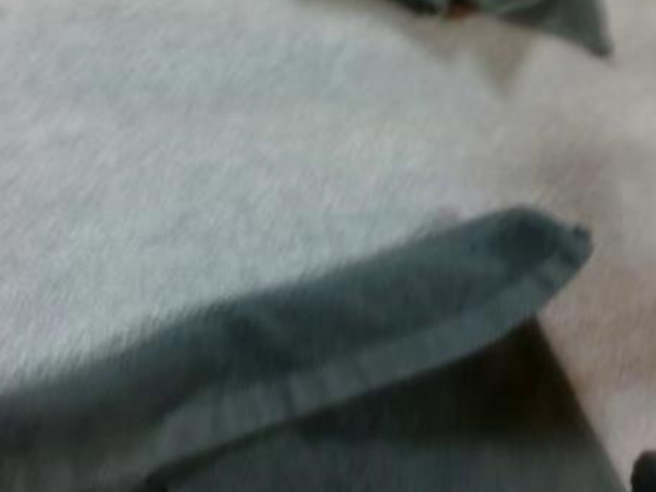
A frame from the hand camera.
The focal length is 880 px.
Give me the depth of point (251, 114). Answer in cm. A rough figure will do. 40 centimetres
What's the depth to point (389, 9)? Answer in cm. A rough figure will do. 47 centimetres
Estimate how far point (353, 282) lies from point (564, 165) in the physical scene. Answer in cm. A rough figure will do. 20 centimetres
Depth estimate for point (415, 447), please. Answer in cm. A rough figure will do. 38 centimetres
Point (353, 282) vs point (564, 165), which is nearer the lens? point (353, 282)
